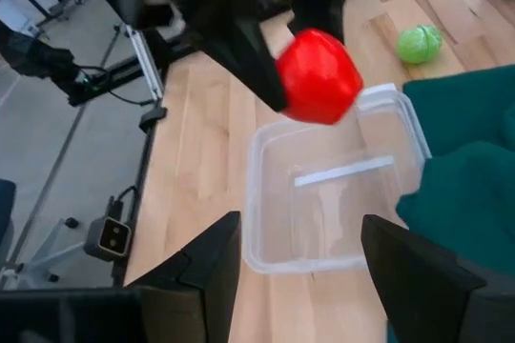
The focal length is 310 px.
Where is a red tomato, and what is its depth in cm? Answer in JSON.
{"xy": [321, 80], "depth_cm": 18.6}
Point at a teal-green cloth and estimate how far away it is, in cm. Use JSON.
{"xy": [493, 112], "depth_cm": 32.1}
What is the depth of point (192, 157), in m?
0.478
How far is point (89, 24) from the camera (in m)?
3.664
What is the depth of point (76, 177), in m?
2.043
